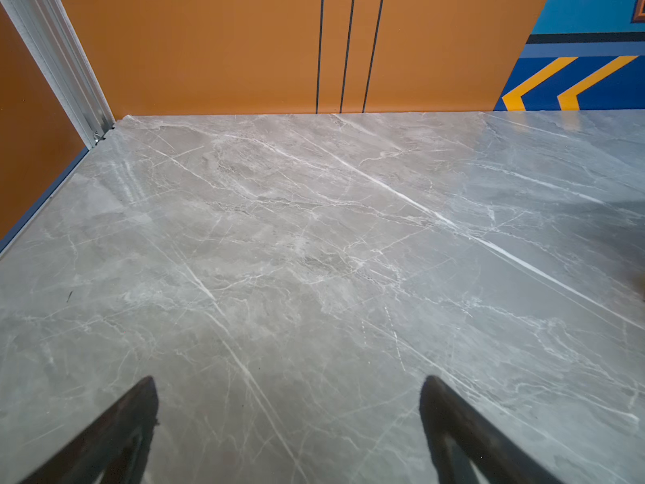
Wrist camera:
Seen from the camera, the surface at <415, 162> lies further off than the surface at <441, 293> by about 11.0 cm.
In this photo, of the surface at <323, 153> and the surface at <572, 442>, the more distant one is the surface at <323, 153>.
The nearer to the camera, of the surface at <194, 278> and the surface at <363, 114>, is the surface at <194, 278>.
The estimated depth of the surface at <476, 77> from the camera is 41.9 cm.
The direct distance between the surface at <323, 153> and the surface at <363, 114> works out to 11.8 cm.
